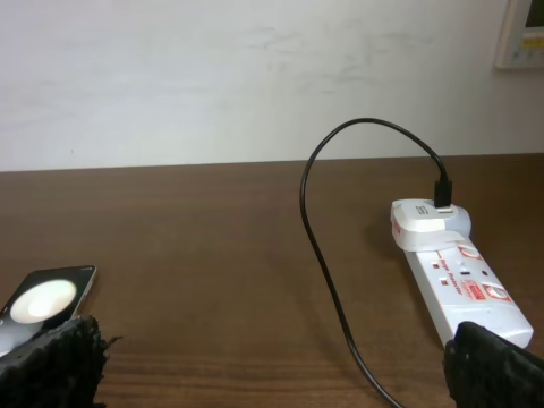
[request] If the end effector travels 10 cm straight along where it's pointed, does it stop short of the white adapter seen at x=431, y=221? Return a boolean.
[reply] true
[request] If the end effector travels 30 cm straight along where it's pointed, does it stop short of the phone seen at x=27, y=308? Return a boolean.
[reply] false
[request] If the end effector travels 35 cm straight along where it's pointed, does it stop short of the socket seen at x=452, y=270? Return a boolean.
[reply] false
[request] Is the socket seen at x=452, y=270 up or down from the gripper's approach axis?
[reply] down
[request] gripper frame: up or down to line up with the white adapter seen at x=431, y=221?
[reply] down
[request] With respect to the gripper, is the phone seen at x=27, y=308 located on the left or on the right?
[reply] left
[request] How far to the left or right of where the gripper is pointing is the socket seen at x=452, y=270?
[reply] right: 15.4 cm
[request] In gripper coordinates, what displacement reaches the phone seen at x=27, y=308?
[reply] left: 23.5 cm, down: 16.0 cm, forward: 19.4 cm
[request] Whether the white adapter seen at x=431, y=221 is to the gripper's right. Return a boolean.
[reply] true
